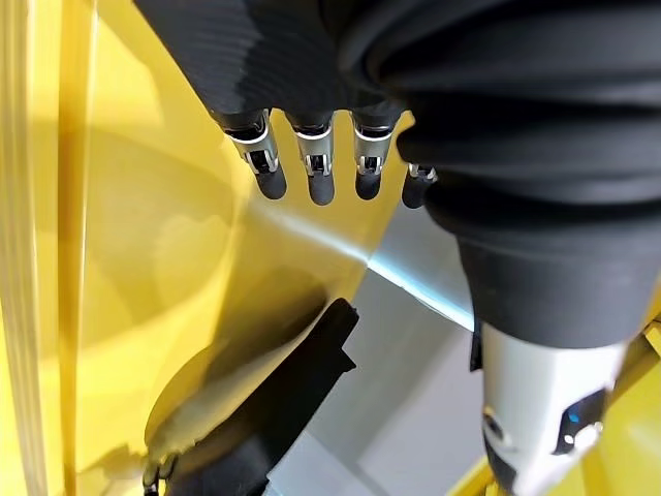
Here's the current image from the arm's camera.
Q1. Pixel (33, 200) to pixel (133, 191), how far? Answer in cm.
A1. Approx. 3 centimetres.

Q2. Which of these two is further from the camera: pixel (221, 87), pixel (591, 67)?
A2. Pixel (221, 87).

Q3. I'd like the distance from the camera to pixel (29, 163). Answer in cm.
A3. Approx. 11 centimetres.

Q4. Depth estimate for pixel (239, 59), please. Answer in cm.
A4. Approx. 7 centimetres.

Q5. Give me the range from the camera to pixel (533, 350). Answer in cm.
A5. Approx. 6 centimetres.

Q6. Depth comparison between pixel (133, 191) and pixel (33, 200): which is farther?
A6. Pixel (133, 191).

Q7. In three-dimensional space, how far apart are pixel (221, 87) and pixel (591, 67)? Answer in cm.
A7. Approx. 8 centimetres.

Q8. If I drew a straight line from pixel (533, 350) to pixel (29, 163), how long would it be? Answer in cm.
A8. Approx. 16 centimetres.

